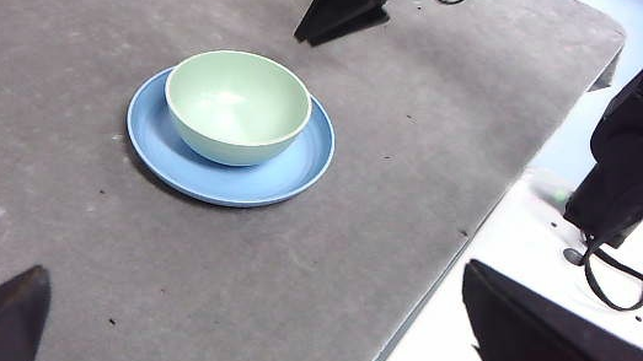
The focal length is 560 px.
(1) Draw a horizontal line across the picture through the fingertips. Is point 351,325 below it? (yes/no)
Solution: Yes
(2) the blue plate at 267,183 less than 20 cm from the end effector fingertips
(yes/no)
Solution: No
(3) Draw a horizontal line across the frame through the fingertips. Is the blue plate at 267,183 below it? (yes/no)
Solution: No
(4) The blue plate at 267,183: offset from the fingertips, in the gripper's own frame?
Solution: 0.7 cm to the right, 14.4 cm down and 36.7 cm forward
